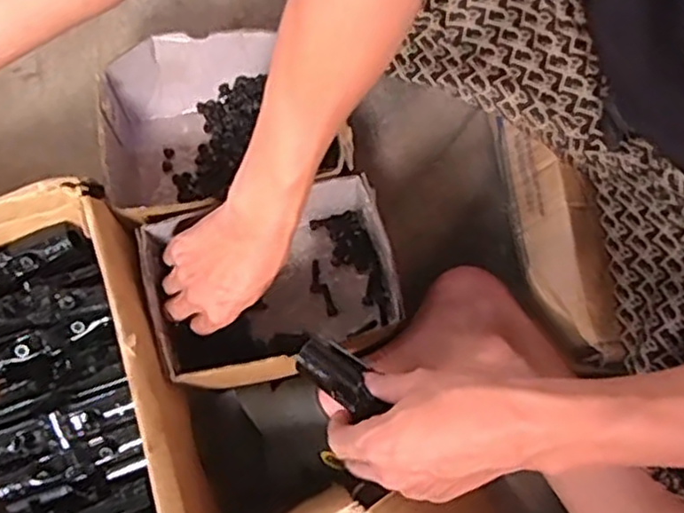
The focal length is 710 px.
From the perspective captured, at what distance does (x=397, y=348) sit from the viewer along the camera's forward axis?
21.93 inches

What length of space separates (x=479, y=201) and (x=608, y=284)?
0.190m

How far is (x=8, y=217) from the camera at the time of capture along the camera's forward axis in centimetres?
56.2

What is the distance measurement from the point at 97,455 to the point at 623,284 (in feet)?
1.345

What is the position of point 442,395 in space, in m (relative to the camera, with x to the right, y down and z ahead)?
(0.057, 0.080, 0.408)

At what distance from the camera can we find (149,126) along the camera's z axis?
70.9 cm

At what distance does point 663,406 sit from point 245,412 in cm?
34.5

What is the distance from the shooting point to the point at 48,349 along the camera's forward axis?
586 millimetres

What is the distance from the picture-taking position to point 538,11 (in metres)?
0.462

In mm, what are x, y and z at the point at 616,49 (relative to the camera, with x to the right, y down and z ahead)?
(158, -119, 413)

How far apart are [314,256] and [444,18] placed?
25.5 centimetres

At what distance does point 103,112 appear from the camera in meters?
0.598

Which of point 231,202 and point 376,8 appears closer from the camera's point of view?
point 376,8

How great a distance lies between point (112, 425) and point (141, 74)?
0.320m

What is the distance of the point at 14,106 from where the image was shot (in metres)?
0.718

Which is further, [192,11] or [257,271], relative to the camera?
[192,11]

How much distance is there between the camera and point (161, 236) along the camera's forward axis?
588 mm

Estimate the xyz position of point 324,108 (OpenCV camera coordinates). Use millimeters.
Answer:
(-12, -97, 463)

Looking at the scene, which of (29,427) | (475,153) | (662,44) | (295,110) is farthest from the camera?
(475,153)

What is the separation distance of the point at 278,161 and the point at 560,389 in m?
0.236

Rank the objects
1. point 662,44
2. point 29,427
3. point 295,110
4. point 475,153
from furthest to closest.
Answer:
1. point 475,153
2. point 29,427
3. point 295,110
4. point 662,44

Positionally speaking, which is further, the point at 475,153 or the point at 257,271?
the point at 475,153

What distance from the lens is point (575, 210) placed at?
0.546 m
